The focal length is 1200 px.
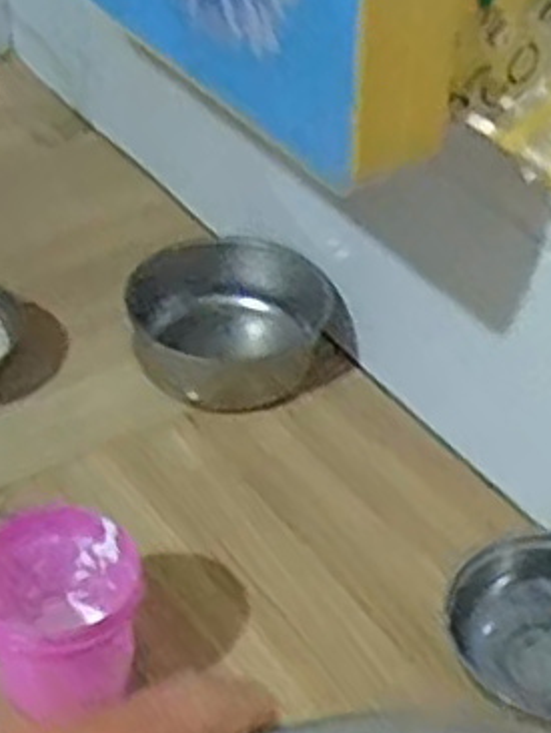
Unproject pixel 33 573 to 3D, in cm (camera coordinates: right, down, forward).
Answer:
(-14.2, 12.1, 68.5)

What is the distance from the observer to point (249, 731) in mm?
414

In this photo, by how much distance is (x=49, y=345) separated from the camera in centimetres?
90.1

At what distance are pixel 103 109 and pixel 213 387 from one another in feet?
1.544

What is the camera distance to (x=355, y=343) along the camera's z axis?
3.012ft

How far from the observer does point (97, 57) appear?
1.171 meters

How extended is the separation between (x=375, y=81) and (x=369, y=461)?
41.6cm

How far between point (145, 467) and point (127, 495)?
0.025m

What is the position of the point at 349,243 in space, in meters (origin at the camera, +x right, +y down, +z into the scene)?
(0.057, -0.094, 0.970)

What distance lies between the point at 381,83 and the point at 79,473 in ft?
1.337

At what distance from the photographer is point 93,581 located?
700mm

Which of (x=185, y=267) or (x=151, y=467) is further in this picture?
(x=185, y=267)

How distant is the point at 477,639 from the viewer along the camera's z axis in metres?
0.744

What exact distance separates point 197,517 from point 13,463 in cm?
14.6

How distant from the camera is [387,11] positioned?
53.6 centimetres

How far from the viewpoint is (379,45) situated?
21.48 inches

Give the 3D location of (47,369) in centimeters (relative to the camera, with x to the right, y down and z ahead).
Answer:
(-17.2, 0.3, 89.7)

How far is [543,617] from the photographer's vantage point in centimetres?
74.5

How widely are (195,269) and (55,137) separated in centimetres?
34.8
